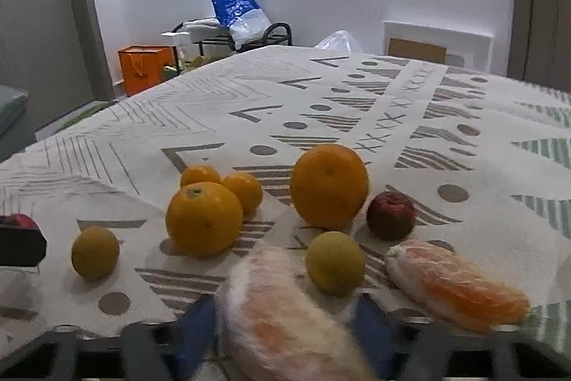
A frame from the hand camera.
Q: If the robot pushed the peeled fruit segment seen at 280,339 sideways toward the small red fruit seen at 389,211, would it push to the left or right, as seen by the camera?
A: right
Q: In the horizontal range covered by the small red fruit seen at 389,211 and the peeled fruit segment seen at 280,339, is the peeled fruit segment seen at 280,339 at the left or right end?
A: left
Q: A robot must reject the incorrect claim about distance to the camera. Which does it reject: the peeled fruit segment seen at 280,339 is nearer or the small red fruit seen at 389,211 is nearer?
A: the small red fruit is nearer
